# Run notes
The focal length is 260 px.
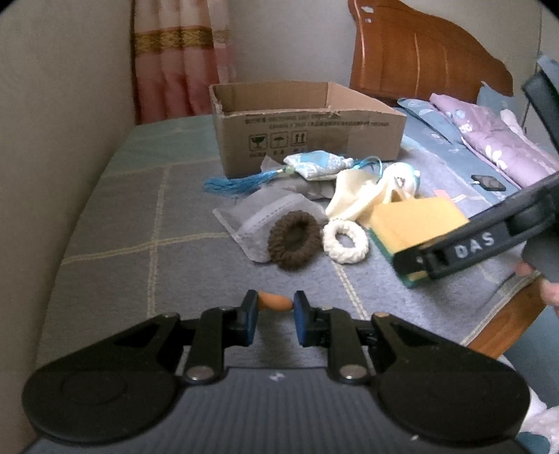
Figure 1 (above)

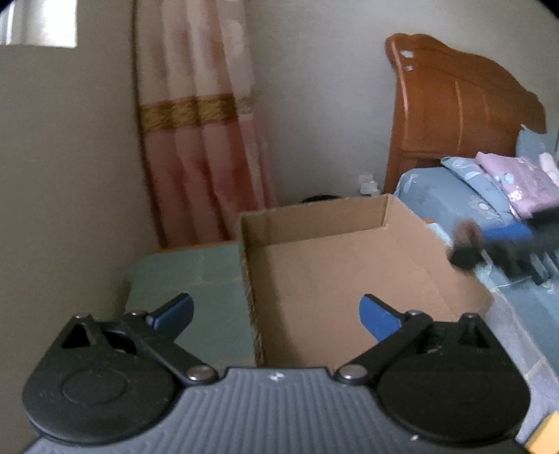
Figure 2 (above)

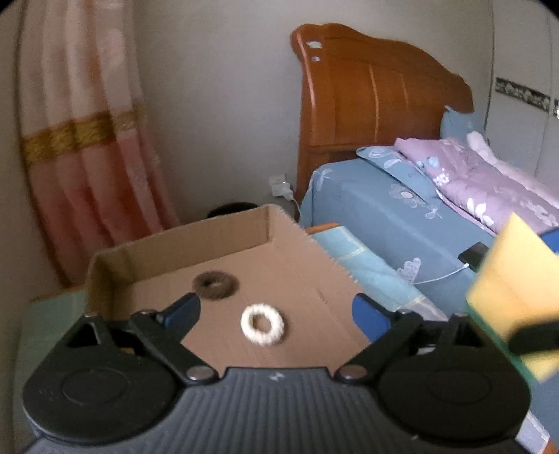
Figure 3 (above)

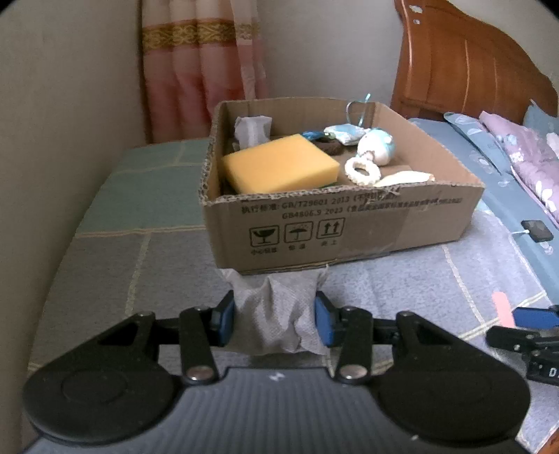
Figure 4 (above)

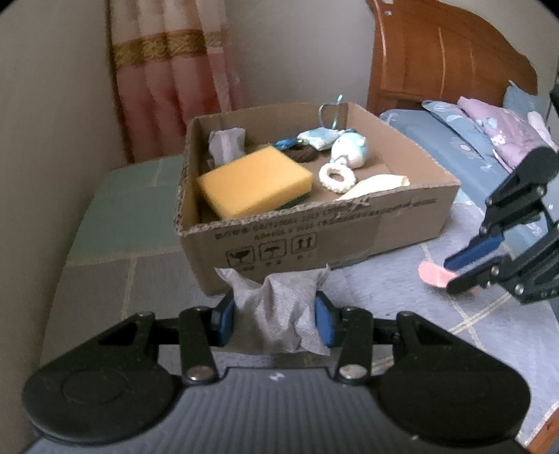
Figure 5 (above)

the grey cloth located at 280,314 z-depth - 139 millimetres
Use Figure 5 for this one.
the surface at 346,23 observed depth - 800 millimetres
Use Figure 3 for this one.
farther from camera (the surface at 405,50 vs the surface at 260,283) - The surface at 405,50
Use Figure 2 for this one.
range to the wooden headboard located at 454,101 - 888 millimetres
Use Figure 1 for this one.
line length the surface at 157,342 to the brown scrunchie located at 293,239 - 148 millimetres
